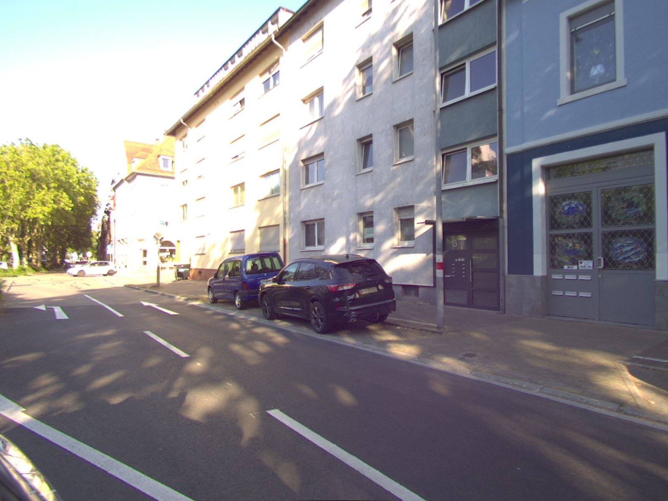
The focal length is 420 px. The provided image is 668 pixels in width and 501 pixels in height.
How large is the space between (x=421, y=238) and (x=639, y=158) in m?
6.01

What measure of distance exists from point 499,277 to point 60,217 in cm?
5925

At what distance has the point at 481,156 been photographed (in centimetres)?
1426

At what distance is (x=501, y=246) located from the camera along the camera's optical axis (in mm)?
11083

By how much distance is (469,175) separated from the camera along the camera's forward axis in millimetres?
11884

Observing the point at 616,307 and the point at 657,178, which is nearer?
the point at 657,178

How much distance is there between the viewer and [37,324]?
9715 millimetres

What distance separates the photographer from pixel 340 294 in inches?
338

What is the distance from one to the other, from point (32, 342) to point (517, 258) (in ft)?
34.6

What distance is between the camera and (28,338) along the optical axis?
7866 mm

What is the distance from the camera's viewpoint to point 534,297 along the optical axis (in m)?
9.98

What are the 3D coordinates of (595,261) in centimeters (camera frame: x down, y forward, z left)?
(24, 911, -582)

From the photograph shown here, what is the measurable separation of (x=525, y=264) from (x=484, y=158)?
208 inches

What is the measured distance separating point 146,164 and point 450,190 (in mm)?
47203

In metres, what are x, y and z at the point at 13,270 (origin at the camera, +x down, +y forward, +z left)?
(2.11, 45.67, 34.48)

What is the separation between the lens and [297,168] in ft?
63.4

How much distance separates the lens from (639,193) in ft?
27.9

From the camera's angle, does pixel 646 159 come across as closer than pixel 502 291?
Yes

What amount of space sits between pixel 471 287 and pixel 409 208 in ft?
11.1

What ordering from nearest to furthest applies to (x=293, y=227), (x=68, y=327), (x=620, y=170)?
(x=620, y=170), (x=68, y=327), (x=293, y=227)

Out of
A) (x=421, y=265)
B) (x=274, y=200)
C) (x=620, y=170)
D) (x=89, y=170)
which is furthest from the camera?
(x=89, y=170)

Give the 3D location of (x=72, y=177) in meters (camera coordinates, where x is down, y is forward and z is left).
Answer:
(-10.53, 62.52, 38.64)

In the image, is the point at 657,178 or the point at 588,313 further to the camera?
the point at 588,313
